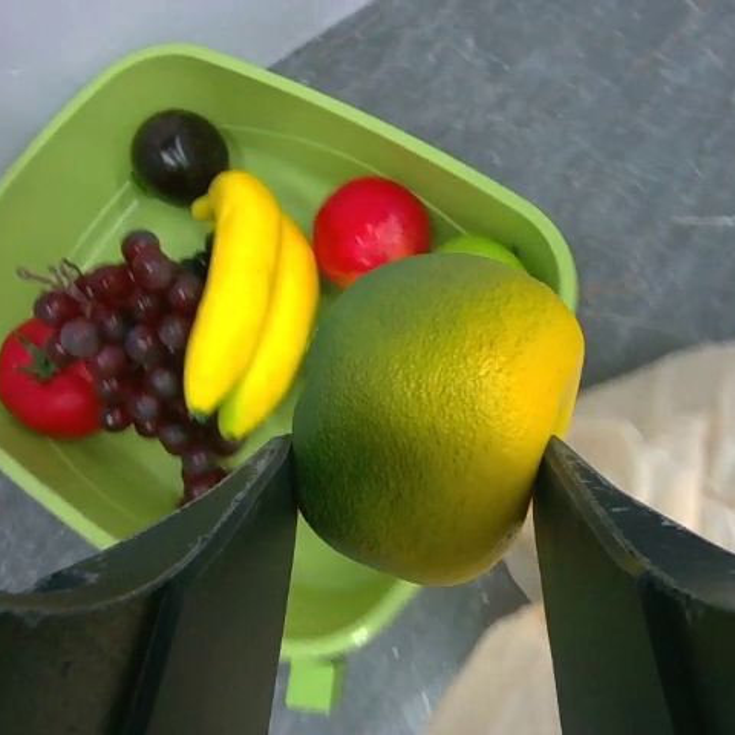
1. As the image shows it, is the green tub at (57, 213) left or right of the banana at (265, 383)?
left
2. i want the green tub at (57, 213) where the yellow fruit at (446, 351) is. how far left/right, up/down and forward/back in camera terms? I need it in millimeters. No need to be exact.
254 millimeters to the right, 103 millimeters down, 319 millimeters back
3. To get to the green tub at (57, 213), what vertical direction in the photo does the banana need to move in?
up
4. relative to the camera, is the yellow fruit at (446, 351) farther or closer than the banana?
closer
5. In terms of width, is the yellow fruit at (446, 351) larger than 86 millimeters?
no
